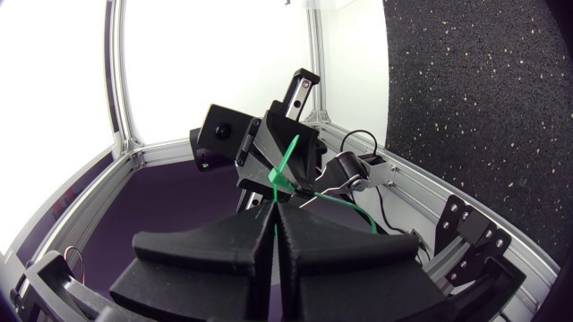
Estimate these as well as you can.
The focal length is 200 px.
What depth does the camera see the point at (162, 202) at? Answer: 205.0 cm
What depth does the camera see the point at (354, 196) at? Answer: 65.3 cm
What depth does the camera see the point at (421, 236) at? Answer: 35.9 cm
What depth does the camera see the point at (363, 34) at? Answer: 45.4 cm
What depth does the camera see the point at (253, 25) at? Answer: 62.7 cm
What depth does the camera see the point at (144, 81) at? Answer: 58.8 cm
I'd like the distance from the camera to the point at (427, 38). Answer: 26.0 cm
